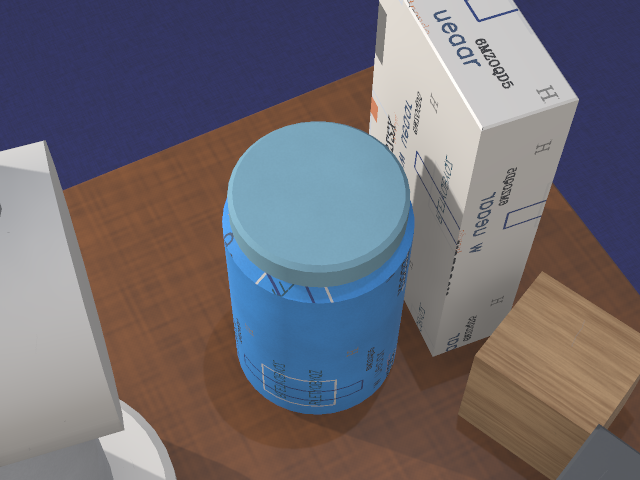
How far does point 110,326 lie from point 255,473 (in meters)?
0.105

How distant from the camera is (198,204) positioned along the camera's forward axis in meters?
0.585

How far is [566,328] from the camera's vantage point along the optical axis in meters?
0.478

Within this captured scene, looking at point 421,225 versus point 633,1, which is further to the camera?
point 633,1

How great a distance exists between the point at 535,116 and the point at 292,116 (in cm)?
24.2

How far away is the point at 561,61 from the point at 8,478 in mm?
1537

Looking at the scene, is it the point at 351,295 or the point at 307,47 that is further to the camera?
the point at 307,47

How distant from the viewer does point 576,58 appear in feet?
5.808

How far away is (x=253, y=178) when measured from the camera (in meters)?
0.432

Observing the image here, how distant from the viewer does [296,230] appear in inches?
16.52

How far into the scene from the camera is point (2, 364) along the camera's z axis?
0.289m

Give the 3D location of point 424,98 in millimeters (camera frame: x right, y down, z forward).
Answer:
(41, -55, 433)

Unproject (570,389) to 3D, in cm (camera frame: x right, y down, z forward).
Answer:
(10.4, 6.2, 46.2)

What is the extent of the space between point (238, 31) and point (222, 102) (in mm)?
148

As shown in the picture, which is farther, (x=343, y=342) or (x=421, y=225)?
(x=421, y=225)

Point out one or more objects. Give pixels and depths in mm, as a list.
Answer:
- box [468,152]: 406 mm

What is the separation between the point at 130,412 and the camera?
48.6 cm

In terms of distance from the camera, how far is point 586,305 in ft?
1.587
